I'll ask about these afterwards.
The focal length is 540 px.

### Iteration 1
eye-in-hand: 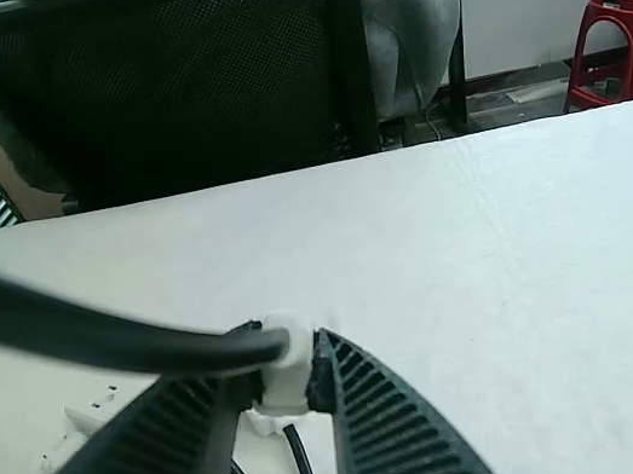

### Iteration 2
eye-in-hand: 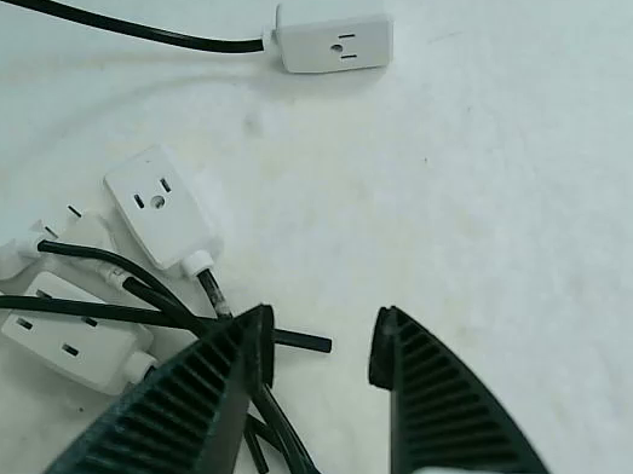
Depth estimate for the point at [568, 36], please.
About 246 millimetres.
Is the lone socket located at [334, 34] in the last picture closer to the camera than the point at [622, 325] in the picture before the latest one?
Yes.
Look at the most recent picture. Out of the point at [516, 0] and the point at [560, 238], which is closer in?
The point at [560, 238].
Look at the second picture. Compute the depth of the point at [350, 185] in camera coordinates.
About 225 millimetres.
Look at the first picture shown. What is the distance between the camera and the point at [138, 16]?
About 496 millimetres.
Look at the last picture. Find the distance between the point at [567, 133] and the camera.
About 225 millimetres.
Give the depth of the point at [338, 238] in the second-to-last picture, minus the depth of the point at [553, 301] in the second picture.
168 millimetres.
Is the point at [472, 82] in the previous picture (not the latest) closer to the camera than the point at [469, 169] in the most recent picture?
No.
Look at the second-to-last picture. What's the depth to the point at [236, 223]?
About 407 millimetres.
